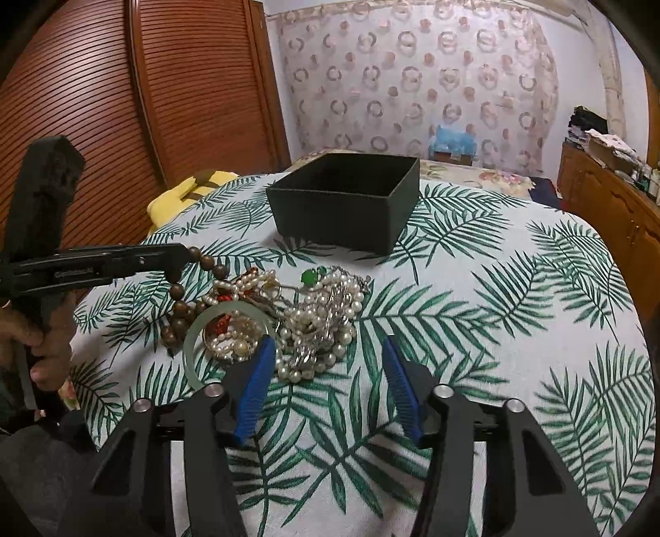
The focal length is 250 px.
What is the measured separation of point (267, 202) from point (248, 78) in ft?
3.829

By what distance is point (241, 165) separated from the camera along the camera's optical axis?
1.130 meters

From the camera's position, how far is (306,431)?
0.396 feet

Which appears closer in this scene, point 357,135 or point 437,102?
point 437,102

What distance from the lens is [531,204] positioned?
0.262 metres

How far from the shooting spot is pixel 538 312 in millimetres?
146

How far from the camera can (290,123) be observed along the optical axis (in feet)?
6.704

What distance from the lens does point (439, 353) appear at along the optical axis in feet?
0.472

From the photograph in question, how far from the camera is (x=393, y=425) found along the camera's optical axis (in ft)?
0.382

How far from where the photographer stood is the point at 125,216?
0.681 meters

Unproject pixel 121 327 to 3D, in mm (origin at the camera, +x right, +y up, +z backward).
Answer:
(-222, -52, -200)

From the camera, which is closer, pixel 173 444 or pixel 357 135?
pixel 173 444

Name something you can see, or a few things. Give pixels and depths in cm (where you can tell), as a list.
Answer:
- slatted wooden door [144,103]: 56.1 cm
- pale green jade bangle [198,330]
- open black box [350,207]: 20.4 cm
- round table [515,330]: 14.2 cm
- small green stone [310,275]: 19.8 cm
- beads [182,303]: 17.2 cm

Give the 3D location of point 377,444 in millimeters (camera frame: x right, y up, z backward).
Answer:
(25, -86, -110)

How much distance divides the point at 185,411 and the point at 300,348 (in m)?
0.091

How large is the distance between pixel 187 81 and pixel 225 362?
1132 millimetres

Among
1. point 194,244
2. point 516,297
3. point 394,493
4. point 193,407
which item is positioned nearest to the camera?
point 193,407

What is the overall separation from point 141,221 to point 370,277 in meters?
0.949
